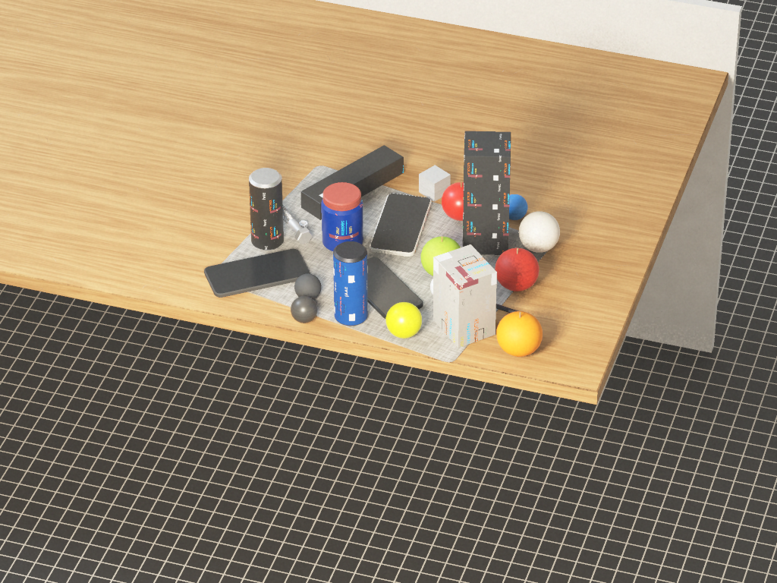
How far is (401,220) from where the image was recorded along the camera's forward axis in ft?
16.34

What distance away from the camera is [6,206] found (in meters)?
5.03

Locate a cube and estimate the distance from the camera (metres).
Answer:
(433, 182), 5.016 metres

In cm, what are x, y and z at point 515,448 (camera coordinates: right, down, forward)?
(23.1, 28.4, 551.4)

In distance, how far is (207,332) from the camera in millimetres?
5775

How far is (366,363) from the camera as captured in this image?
5.70m

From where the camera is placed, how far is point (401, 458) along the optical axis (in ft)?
18.02

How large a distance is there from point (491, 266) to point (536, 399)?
0.96 meters

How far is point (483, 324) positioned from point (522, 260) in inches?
5.50

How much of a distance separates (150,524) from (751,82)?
1.81 meters

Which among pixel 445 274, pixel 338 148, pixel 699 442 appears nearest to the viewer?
pixel 445 274

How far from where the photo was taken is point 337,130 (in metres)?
5.20

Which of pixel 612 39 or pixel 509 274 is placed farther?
pixel 612 39

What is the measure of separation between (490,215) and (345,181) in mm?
284

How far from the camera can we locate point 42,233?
4.97m

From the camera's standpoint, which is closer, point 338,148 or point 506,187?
point 506,187

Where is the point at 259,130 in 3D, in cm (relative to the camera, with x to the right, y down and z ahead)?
(-22.1, -27.5, 519.6)

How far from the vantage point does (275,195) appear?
486.2cm
